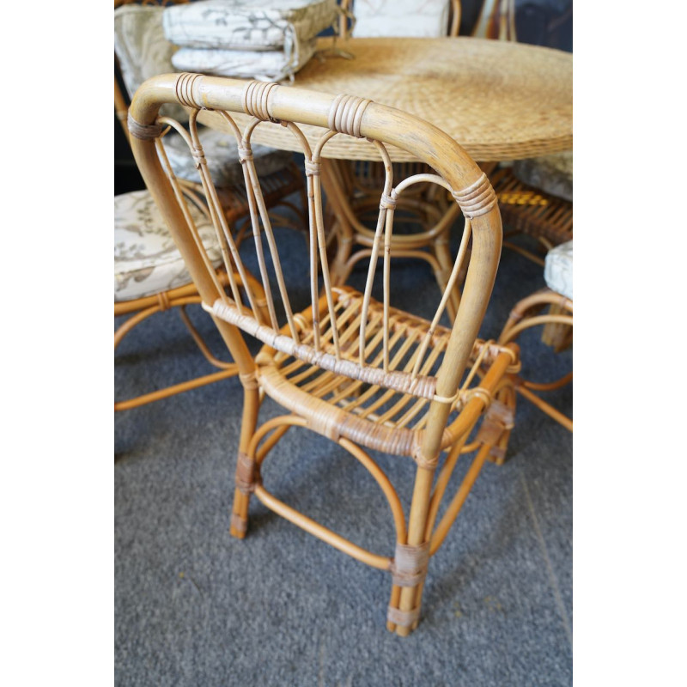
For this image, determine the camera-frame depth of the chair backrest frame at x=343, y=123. 0.82m.
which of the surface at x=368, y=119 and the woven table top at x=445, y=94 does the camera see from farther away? The woven table top at x=445, y=94.
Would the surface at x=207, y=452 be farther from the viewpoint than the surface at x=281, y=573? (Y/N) Y.
